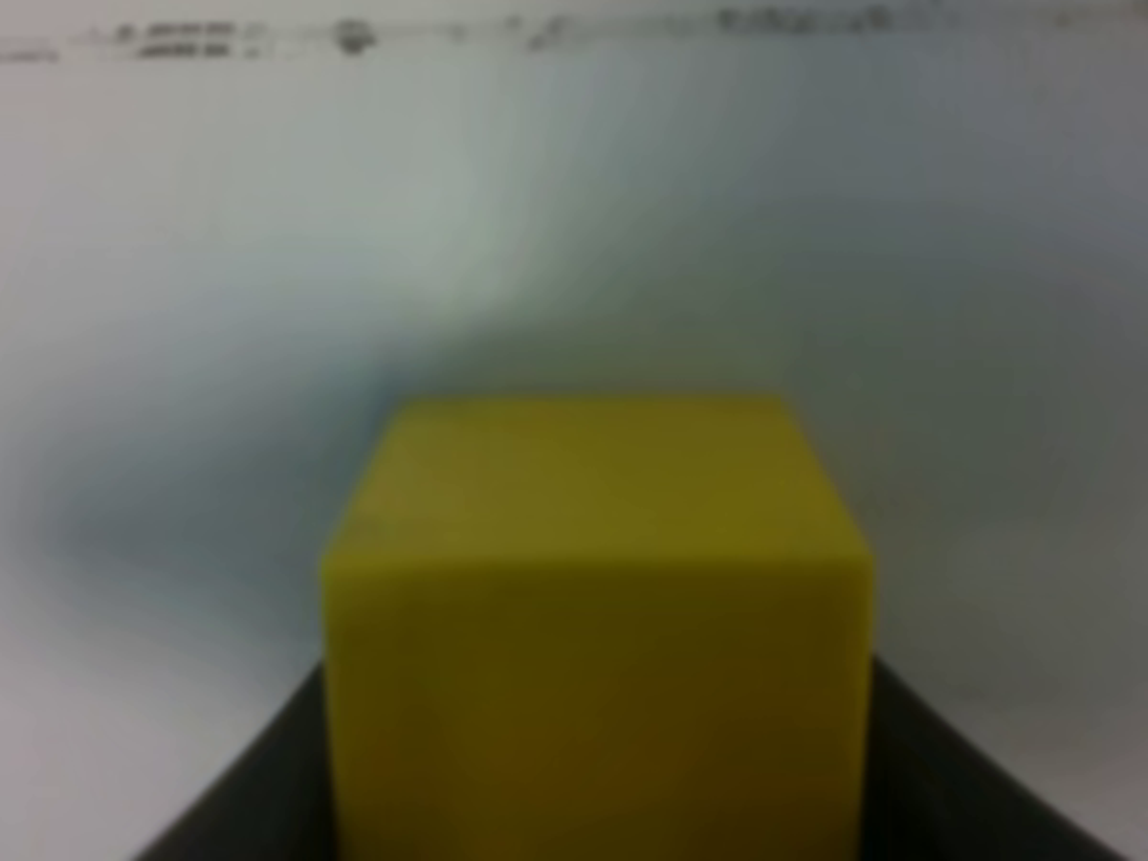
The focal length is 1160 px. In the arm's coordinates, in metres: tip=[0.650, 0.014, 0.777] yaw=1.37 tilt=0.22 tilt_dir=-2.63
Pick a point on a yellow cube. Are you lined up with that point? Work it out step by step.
Yellow cube: at (594, 632)
Going straight down, the gripper lands at: (563, 693)
Gap right in the picture ≈ 0.004 m
Gap up in the picture ≈ 0.018 m
Picture right, in the arm's axes = (cos(yaw), sin(yaw)) = (cos(1.37), sin(1.37)) = (0.199, 0.980)
Picture up, in the arm's axes = (-sin(yaw), cos(yaw)) = (-0.980, 0.199)
Move = gap right × picture right + gap up × picture up = 0.004 × (0.199, 0.980) + 0.018 × (-0.980, 0.199) = (-0.017, 0.008) m
Target = tip + move = (0.650, 0.014) + (-0.017, 0.008) = (0.633, 0.022) m
Length of the move = √((-0.017)² + 0.008²) = 0.019 m
Lined up (within 0.02 m)? 0.019 < 0.02, so yes
